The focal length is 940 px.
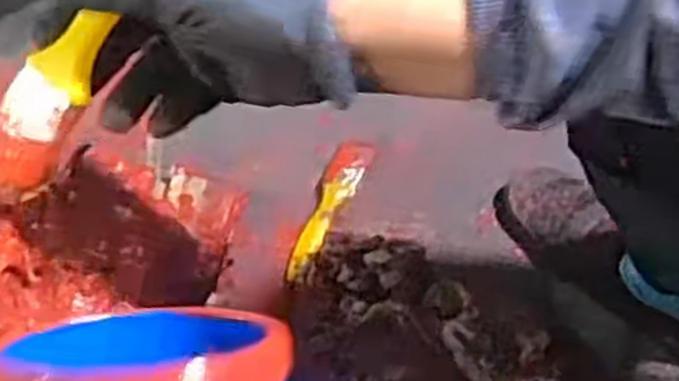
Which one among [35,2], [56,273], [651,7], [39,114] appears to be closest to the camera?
[651,7]

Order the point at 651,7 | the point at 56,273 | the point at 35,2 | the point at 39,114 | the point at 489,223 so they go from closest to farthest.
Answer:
the point at 651,7
the point at 39,114
the point at 56,273
the point at 489,223
the point at 35,2

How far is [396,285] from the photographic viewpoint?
2.853 ft

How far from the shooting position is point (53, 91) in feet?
1.502

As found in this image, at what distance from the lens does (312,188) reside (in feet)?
3.288

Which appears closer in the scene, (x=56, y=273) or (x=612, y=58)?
(x=612, y=58)

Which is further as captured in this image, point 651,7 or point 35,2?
point 35,2

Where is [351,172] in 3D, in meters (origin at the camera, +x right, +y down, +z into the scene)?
(0.013, -0.019, 1.004)

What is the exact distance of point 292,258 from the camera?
968 mm

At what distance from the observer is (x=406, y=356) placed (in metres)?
0.810

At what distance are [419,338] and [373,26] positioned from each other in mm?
441

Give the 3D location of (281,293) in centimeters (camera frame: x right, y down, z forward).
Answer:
(-5.9, 10.6, 95.8)

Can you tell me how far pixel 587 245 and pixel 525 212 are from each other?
0.226 ft

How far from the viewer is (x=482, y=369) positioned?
85.5 centimetres

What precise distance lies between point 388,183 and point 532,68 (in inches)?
22.79

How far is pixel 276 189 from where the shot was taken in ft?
3.258

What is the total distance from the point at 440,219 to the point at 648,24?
0.597 m

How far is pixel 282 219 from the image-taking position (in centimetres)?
98.7

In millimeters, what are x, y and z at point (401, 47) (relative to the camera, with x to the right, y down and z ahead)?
(29, -66, 437)

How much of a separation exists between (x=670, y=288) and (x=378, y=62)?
46.9 cm

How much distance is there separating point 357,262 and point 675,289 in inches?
11.31

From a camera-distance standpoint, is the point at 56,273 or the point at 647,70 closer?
the point at 647,70

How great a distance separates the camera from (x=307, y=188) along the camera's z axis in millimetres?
1002
